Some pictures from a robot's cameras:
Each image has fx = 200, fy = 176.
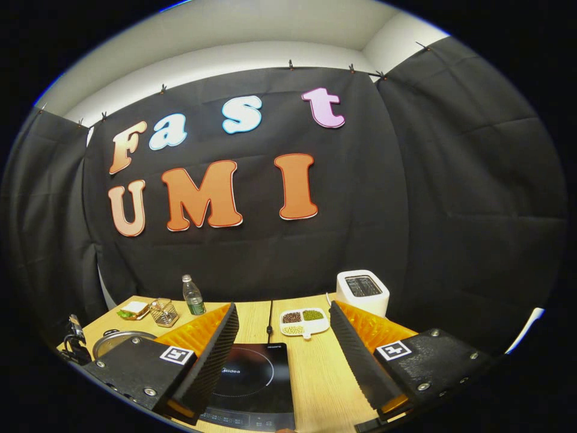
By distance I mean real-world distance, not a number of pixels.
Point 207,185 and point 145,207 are 349 mm apart.
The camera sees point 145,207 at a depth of 728 mm.
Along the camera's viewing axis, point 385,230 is 826 mm out.
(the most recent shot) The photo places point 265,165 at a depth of 778 mm.
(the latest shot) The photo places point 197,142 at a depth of 745 mm.
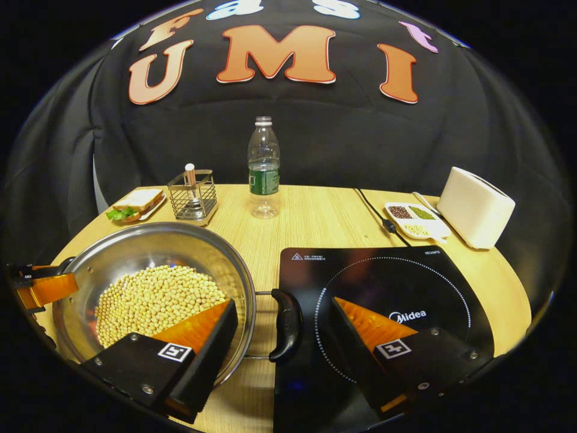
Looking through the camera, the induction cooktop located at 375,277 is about 215 mm away.
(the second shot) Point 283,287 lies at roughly 203 mm from the camera.
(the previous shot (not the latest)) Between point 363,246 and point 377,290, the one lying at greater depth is point 363,246.
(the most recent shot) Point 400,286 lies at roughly 197 mm from the camera.
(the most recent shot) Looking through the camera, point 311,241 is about 358 mm away.
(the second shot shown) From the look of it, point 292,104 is 487 mm from the camera.
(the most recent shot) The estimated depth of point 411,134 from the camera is 524 mm.
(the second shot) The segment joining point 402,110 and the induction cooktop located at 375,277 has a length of 631 mm.
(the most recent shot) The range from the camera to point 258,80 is 433 mm.
